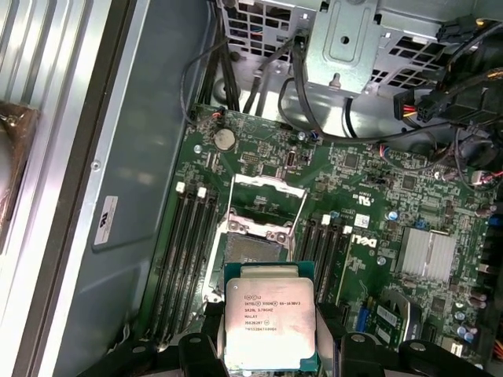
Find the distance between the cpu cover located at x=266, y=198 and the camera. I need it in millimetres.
298 millimetres

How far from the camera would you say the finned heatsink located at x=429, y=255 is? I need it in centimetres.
28.0 centimetres

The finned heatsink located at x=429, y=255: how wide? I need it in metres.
0.047 metres

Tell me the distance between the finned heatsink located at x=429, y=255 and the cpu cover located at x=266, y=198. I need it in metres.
0.158 metres

